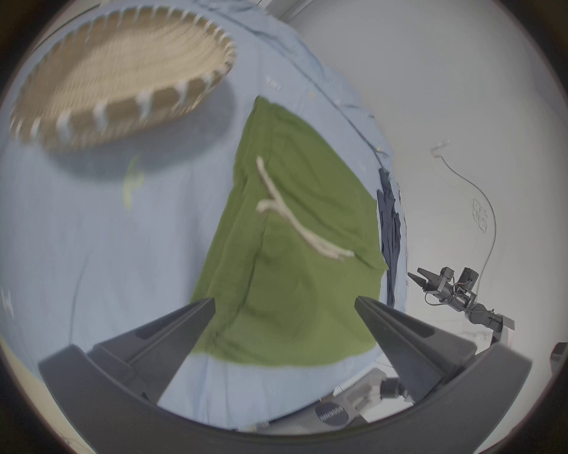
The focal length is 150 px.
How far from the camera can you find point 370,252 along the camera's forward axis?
0.333m

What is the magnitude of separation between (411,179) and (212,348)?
1.462 meters

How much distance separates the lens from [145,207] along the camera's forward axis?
0.109 m

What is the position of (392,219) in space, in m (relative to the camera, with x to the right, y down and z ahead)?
(0.537, -0.037, 0.662)

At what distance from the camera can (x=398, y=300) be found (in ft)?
1.980

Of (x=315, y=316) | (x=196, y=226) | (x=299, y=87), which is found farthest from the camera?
(x=299, y=87)

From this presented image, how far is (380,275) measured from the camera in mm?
435

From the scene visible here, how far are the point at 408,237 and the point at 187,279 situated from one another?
1.189 m

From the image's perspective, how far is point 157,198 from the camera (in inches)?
4.63

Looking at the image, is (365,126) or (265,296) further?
(365,126)

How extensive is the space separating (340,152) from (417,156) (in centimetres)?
120.7

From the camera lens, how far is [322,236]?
232mm

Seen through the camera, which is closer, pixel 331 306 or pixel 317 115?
pixel 331 306

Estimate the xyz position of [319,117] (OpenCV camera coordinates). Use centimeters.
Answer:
(9.9, -31.1, 37.0)

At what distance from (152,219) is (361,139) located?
808mm

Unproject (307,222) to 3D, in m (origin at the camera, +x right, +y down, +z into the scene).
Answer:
(0.032, -0.007, 0.214)

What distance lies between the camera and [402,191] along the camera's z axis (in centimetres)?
100.2

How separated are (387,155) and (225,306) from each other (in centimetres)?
101.5

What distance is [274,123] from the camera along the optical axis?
0.208m

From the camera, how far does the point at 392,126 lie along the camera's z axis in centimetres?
126.2

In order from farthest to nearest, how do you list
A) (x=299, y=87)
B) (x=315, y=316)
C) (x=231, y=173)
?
1. (x=299, y=87)
2. (x=315, y=316)
3. (x=231, y=173)

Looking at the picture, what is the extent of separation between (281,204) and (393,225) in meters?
0.742

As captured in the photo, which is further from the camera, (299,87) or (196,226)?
(299,87)
